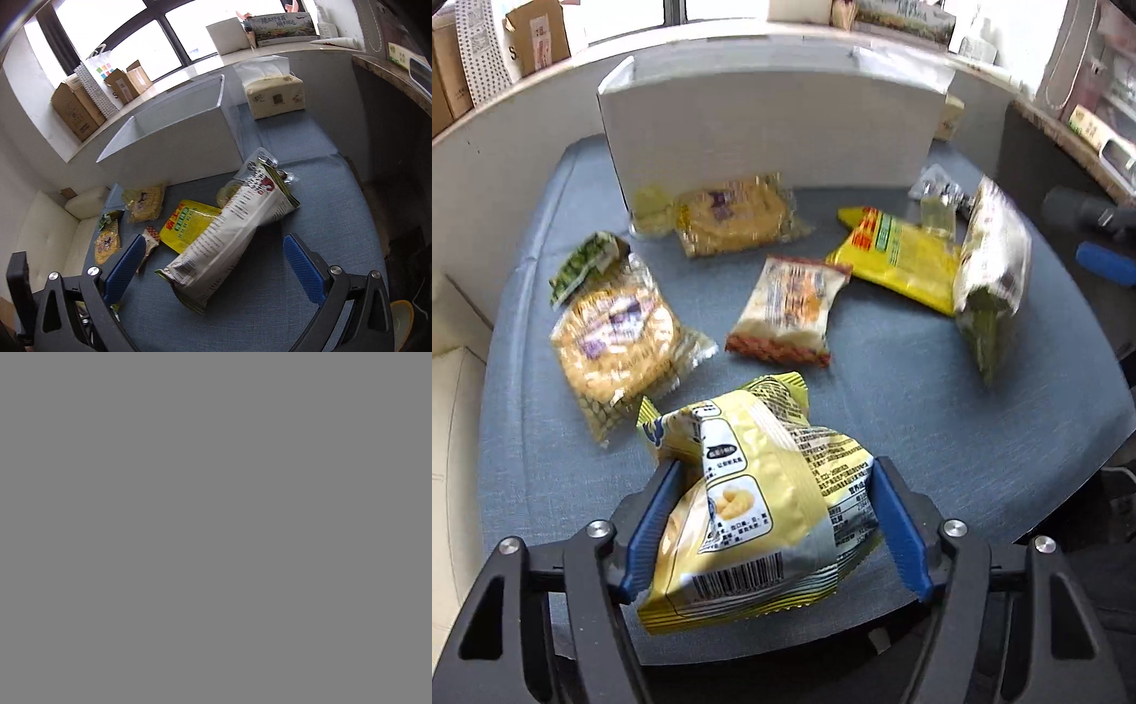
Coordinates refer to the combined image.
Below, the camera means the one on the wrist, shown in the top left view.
**Less than 4 inches between the lens and the white bag at (229, 235)?**
No

**Could you check which is nearer to the camera, point (134, 154) or point (324, 167)?**
Point (324, 167)

**Please tell me the depth of point (160, 74) as seen from the camera. I need it in inches.**
Approx. 33.5 inches

